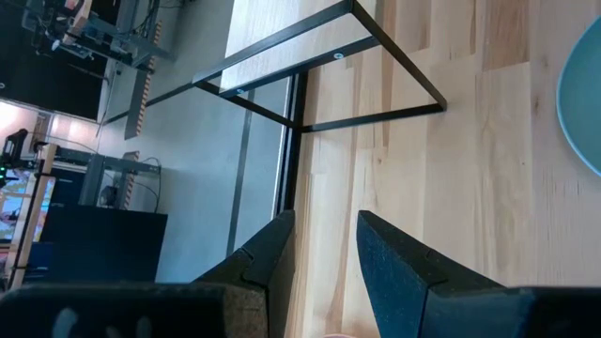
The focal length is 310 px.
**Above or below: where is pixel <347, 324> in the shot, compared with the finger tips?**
below

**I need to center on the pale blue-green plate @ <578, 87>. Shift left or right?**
right

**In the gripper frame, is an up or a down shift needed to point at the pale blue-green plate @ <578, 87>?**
up

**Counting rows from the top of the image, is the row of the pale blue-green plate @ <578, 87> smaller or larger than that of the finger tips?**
smaller

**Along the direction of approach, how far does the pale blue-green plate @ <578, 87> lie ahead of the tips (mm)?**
approx. 150 mm

